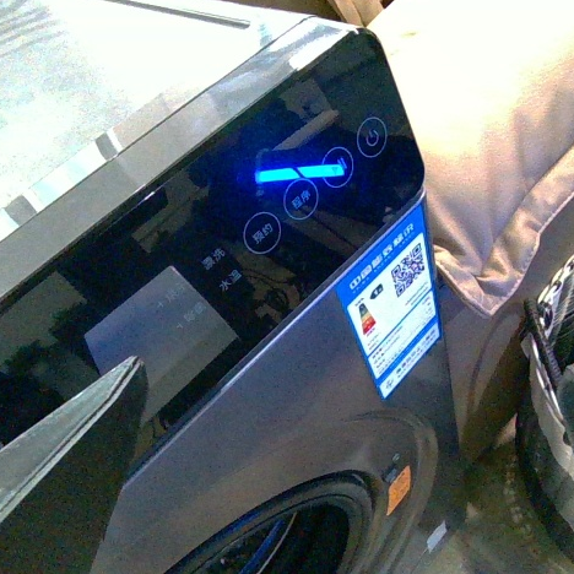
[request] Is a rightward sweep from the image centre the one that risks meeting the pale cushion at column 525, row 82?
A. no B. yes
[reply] B. yes
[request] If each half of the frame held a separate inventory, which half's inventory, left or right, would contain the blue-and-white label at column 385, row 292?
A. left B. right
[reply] B. right
